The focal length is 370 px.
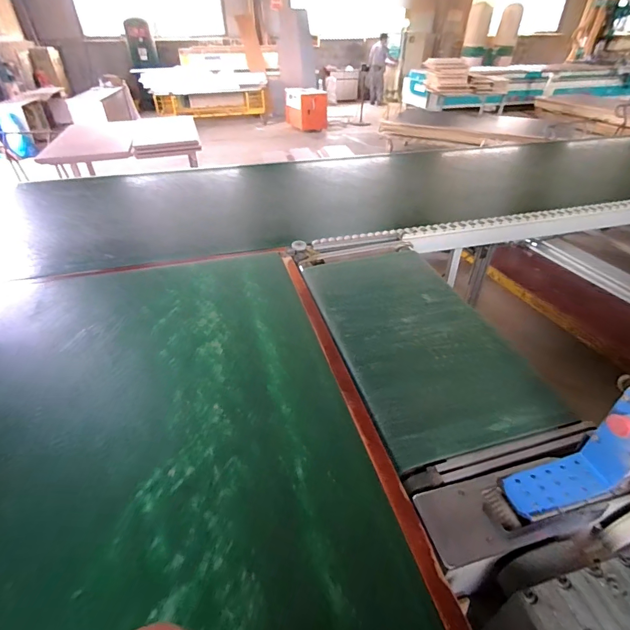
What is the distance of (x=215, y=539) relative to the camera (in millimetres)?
688

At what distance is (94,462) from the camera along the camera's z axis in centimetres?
82.2

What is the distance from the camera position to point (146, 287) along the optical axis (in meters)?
1.33

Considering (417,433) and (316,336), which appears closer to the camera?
(417,433)

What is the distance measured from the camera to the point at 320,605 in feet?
1.99

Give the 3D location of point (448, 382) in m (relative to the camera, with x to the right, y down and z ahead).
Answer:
(0.342, 0.174, 0.958)

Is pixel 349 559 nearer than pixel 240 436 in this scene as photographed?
Yes

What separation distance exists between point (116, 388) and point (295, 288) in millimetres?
638

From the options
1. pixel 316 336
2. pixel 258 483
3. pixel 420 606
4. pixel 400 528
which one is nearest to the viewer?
pixel 420 606

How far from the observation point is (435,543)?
69.3 cm

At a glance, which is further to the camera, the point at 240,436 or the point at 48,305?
the point at 48,305

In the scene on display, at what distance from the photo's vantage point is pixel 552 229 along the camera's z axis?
179.6cm

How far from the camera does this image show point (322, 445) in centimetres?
83.6

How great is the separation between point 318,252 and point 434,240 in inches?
22.26

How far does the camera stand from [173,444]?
2.787 ft

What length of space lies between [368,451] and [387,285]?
682 mm

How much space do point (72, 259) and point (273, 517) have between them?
144.5 centimetres

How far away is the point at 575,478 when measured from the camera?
711 millimetres

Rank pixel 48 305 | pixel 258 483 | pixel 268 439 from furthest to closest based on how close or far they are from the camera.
pixel 48 305 → pixel 268 439 → pixel 258 483

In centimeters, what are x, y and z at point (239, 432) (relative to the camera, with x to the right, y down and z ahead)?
(-17.6, 27.2, 86.7)

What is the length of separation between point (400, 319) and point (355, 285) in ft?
0.77

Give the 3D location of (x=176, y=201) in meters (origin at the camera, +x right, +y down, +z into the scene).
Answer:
(-0.794, -0.653, 2.143)

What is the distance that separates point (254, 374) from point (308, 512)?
15.53 inches
